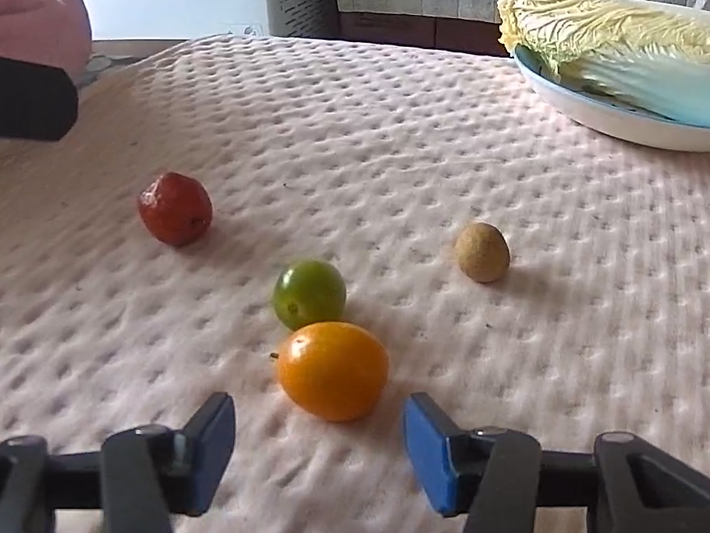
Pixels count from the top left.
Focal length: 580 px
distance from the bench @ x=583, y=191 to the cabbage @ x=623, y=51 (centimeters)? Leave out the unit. 12.9
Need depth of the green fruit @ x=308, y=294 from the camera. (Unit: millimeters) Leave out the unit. 205
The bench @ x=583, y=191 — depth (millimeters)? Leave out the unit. 284
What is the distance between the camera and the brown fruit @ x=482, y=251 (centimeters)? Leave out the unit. 22.3
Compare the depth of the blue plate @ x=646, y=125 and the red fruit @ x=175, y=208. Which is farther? blue plate
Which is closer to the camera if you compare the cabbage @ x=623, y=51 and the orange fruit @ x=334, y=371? orange fruit
